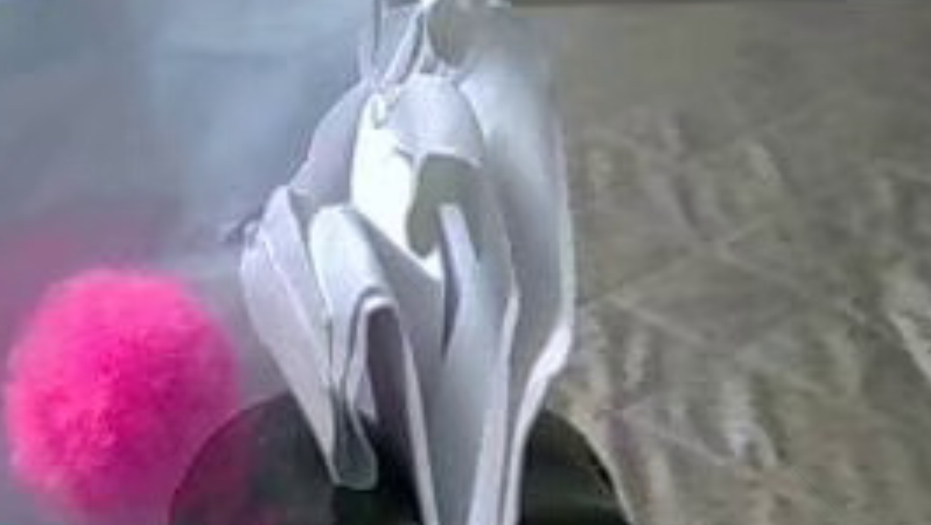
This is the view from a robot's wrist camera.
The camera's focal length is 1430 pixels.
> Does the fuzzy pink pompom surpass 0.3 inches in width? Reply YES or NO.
YES
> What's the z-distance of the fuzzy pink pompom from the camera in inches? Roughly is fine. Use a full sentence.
In this image, the depth of the fuzzy pink pompom is roughly 4 inches.
